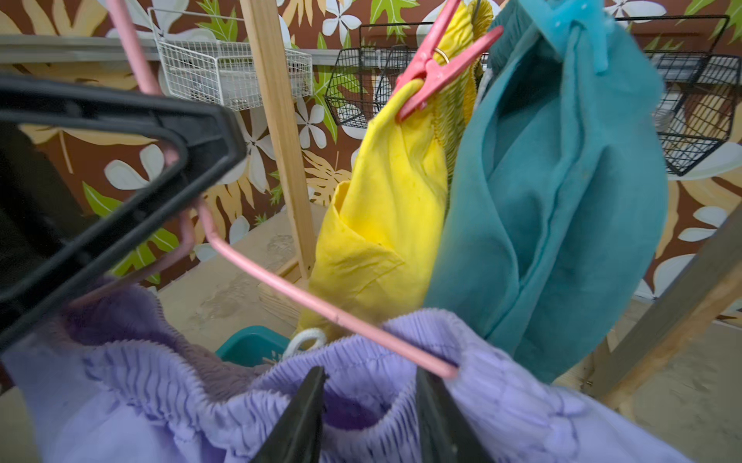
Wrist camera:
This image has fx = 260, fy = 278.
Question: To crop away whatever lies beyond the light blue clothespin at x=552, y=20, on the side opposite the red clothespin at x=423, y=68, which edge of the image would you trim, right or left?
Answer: right

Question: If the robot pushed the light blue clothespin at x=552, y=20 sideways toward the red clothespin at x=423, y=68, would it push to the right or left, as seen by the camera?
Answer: left

